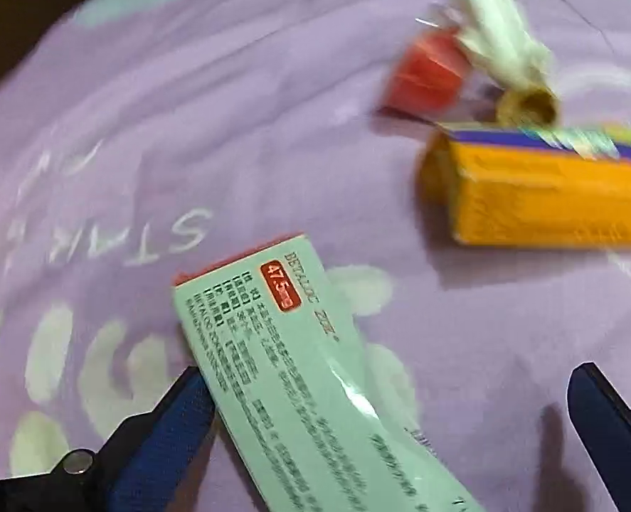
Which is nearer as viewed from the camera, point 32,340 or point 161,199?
point 32,340

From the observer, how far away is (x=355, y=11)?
28.0 centimetres

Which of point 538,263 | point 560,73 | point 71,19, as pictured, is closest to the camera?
point 538,263

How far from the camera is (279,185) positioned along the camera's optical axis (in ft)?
0.581

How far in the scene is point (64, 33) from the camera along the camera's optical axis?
1.175 feet

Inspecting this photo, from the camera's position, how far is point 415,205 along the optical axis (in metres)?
0.163

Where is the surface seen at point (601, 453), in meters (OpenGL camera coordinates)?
(0.064, -0.047, -0.079)

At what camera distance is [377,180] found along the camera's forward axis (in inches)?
6.80

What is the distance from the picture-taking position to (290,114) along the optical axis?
20.4 cm

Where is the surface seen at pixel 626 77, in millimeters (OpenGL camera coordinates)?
(193, 116, -211)

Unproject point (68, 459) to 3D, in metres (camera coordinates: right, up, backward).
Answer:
(-0.053, -0.041, -0.074)

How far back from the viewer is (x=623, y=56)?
0.231 m

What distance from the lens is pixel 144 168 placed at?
194 millimetres

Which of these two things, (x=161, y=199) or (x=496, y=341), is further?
(x=161, y=199)

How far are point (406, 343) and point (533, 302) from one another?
0.151 feet

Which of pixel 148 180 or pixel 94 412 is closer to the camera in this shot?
pixel 94 412

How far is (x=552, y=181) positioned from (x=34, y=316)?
7.80 inches

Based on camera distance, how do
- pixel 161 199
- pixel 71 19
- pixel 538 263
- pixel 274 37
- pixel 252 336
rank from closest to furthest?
pixel 252 336, pixel 538 263, pixel 161 199, pixel 274 37, pixel 71 19

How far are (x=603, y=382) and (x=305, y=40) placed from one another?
250mm

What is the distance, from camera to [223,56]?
0.251 metres

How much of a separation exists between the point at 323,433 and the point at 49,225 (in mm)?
160

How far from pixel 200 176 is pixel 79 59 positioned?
0.222m

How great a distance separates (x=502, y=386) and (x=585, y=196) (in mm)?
68
